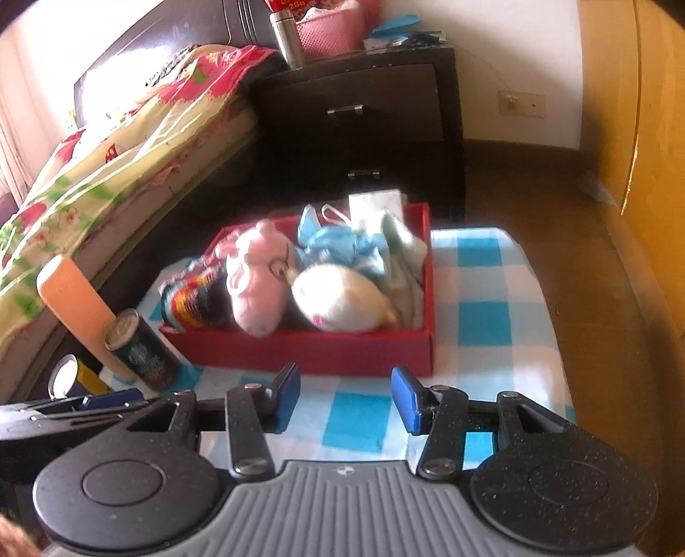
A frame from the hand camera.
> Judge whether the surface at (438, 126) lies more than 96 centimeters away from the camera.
No
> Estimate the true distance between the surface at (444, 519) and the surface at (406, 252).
26.3 centimeters
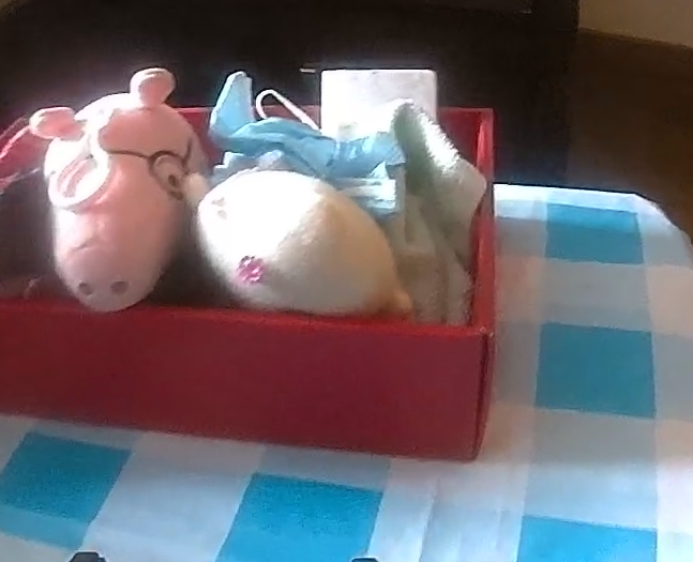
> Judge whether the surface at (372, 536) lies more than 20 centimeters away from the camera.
Yes
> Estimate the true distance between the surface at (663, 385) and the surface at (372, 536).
15.3 centimeters
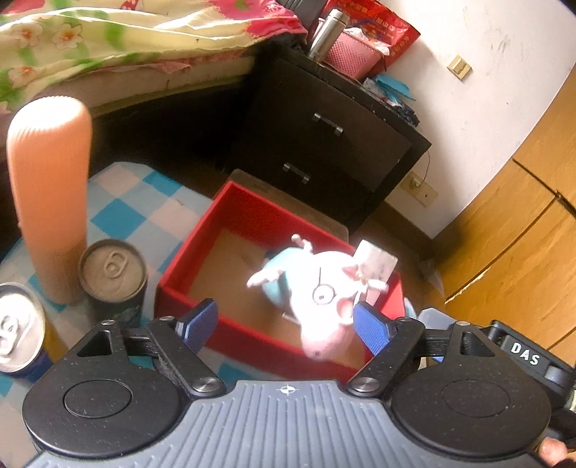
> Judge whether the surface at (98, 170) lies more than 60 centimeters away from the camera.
No
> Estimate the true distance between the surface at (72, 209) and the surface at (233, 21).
60.9 centimeters
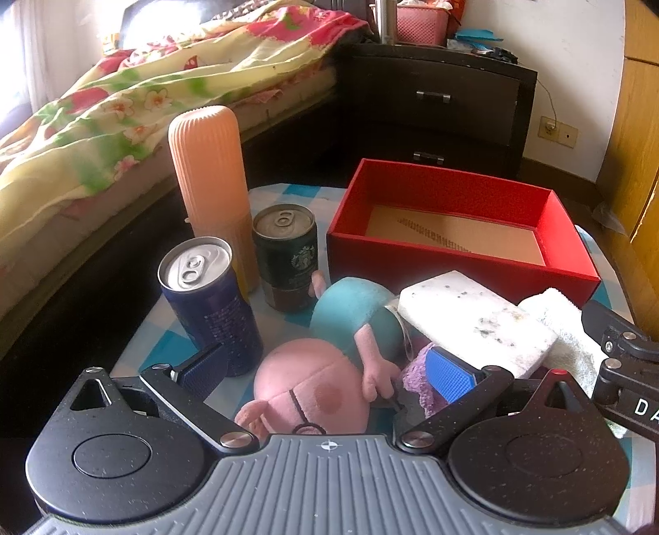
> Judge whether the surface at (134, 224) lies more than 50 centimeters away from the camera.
No
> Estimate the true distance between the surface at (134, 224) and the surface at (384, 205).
34.9 centimeters
